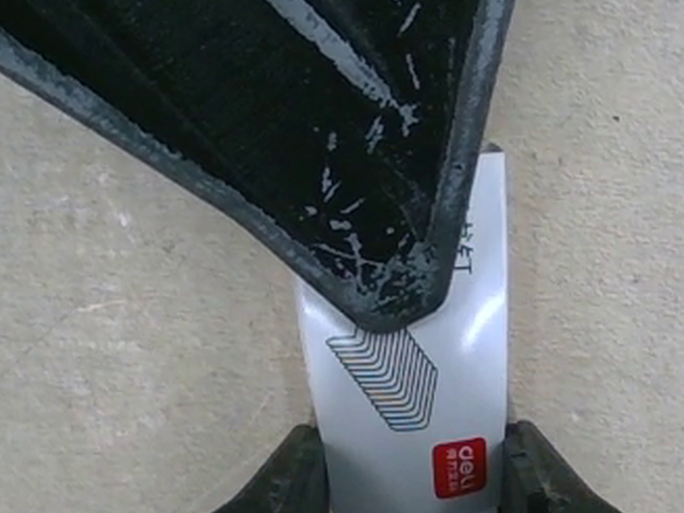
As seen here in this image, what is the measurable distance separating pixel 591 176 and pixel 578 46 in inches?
0.76

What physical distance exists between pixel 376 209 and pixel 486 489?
0.054 meters

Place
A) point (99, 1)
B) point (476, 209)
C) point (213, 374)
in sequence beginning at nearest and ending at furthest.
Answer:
point (99, 1)
point (476, 209)
point (213, 374)

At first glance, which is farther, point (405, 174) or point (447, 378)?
point (447, 378)

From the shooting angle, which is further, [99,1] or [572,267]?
[572,267]

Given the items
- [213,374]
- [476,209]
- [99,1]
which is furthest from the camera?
[213,374]

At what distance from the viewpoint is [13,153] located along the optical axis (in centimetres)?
14.5

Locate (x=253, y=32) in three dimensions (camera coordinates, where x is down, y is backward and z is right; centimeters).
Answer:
(-2.2, -9.2, -0.8)

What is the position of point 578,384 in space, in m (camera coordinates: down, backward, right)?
(0.021, -0.146, 0.039)

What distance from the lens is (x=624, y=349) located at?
0.472ft

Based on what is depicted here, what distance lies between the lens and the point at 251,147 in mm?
100

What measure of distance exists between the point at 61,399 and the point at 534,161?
0.086 metres

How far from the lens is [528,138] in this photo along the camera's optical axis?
138 mm

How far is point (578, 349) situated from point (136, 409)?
2.90 inches

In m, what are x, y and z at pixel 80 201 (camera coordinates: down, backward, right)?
(-0.008, -0.146, -0.040)

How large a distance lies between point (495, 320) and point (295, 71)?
54mm

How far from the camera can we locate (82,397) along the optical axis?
153 mm

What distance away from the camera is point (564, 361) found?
5.72 inches

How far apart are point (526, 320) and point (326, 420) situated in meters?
0.036

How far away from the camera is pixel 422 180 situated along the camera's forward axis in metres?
0.103

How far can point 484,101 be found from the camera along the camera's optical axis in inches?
3.90

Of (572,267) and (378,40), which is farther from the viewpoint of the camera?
(572,267)

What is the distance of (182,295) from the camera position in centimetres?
14.8
